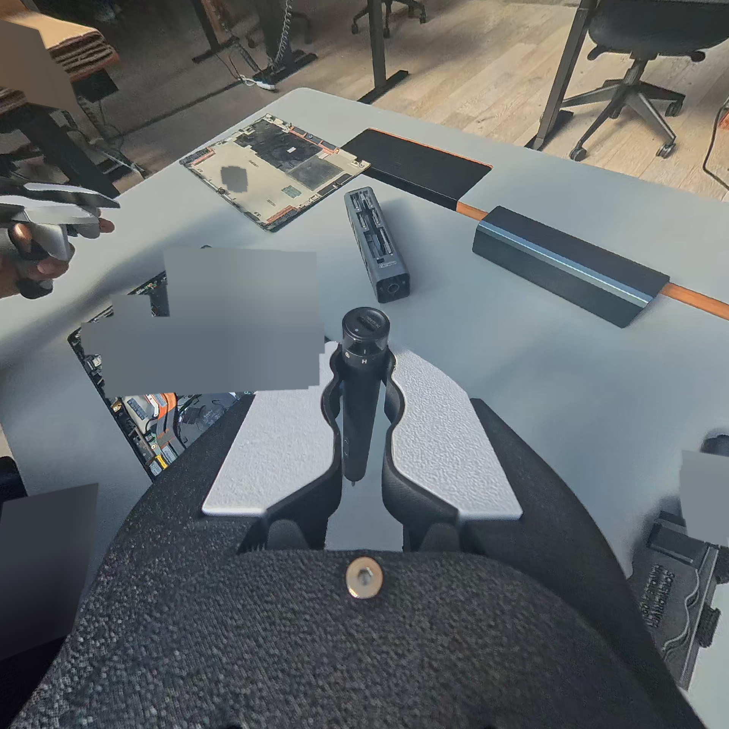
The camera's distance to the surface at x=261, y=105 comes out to 2.471 m.
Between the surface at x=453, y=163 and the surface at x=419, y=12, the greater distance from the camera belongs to the surface at x=419, y=12.
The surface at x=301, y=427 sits 0.083 m from the camera.
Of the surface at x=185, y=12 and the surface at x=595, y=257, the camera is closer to the surface at x=595, y=257.
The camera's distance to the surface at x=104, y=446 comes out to 0.322 m.
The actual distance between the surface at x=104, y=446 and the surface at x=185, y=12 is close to 6.282 m.
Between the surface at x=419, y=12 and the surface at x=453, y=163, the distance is 3.990 m.
